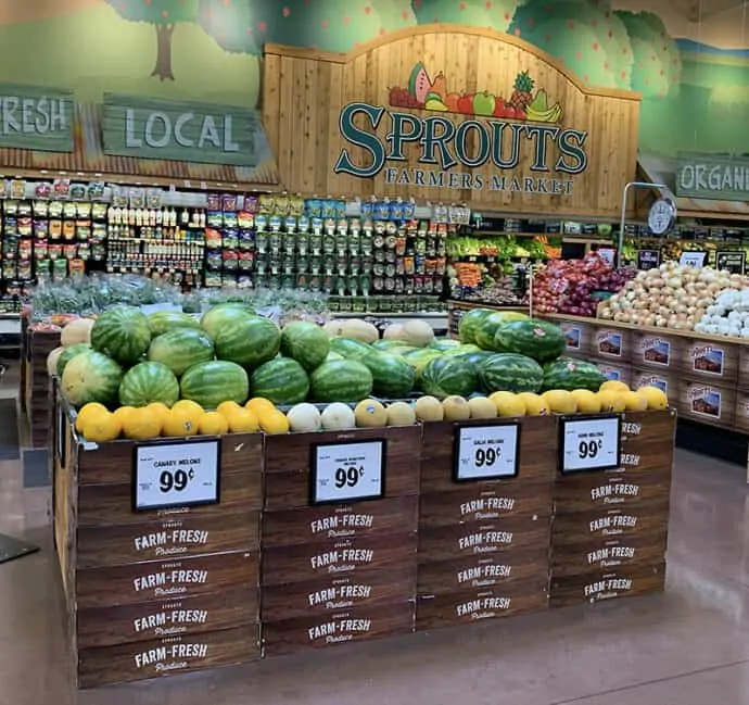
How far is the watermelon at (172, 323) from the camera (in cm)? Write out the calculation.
Edges: (150, 330), (198, 320)
Real size ≈ 19.9 cm
Size in the image = √((198 − 150)² + (330 − 320)²) = 49 px
Focal length ≈ 840 px
Depth = focal length × real size ÷ size in the image = 840 × 19.9 ÷ 49 = 341.1 cm
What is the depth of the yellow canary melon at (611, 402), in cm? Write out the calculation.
Edges: (596, 395), (623, 395)
Real size ≈ 10.8 cm
Size in the image = 623 − 596 = 27 px
Depth = focal length × real size ÷ size in the image = 840 × 10.8 ÷ 27 = 336.0 cm
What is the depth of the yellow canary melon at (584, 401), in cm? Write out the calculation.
Edges: (575, 401), (601, 401)
Real size ≈ 10.5 cm
Size in the image = 601 − 575 = 26 px
Depth = focal length × real size ÷ size in the image = 840 × 10.5 ÷ 26 = 339.2 cm
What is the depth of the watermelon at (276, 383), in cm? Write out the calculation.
Edges: (249, 381), (310, 381)
Real size ≈ 22.3 cm
Size in the image = 310 − 249 = 61 px
Depth = focal length × real size ÷ size in the image = 840 × 22.3 ÷ 61 = 307.1 cm
